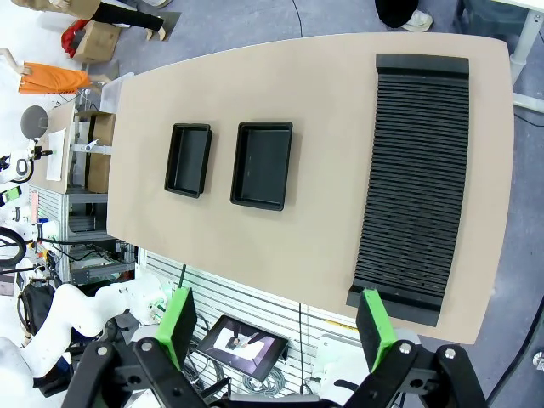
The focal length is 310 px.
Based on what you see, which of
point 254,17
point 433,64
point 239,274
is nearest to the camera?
point 433,64

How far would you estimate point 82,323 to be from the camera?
0.748 m

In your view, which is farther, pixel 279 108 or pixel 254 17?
pixel 254 17

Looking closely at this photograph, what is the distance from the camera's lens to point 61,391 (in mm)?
2001

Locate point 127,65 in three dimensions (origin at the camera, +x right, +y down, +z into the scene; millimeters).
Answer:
(-1361, -1380, 2416)

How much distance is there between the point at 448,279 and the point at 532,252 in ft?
3.465

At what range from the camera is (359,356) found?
675mm

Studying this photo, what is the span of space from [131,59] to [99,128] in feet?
2.871

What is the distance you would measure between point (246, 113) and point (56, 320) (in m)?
0.836

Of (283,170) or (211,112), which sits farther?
(211,112)

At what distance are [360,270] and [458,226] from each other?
204 mm

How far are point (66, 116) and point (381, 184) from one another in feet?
6.333

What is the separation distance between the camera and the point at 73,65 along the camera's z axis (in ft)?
8.981

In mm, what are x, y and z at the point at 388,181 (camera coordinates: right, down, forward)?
(213, -54, 529)

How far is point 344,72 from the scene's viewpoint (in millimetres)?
580

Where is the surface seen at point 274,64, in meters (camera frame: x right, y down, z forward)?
(0.007, -0.348, 0.662)

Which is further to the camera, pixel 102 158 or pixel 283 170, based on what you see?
pixel 102 158

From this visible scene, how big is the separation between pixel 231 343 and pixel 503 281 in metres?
1.257

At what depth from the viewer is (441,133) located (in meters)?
0.474

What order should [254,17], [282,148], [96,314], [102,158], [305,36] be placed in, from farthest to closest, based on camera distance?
[102,158]
[254,17]
[305,36]
[96,314]
[282,148]

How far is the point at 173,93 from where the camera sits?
83.9cm

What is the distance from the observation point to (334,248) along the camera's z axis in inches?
23.91

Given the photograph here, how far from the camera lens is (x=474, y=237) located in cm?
46.3
